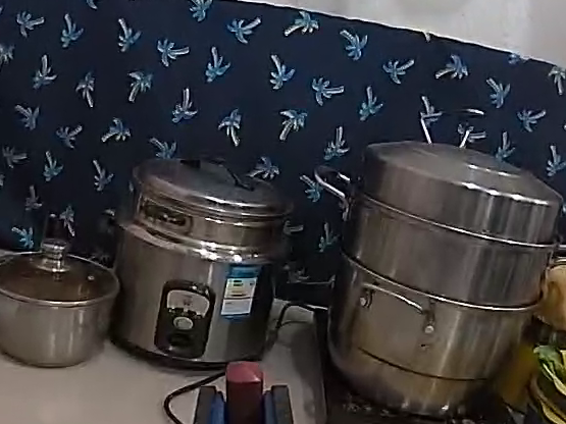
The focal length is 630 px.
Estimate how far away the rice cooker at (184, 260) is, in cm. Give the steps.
Physical size ≈ 22.6 cm
Edges: (117, 255), (281, 269)
Size in the image = √((281 - 117)² + (269 - 255)²) = 165 px
Distance = focal length · physical size / size in the image = 630 · 22.6 / 165 = 86.3 cm
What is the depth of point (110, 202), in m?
1.10
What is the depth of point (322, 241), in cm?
109.2
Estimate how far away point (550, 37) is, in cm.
108.2
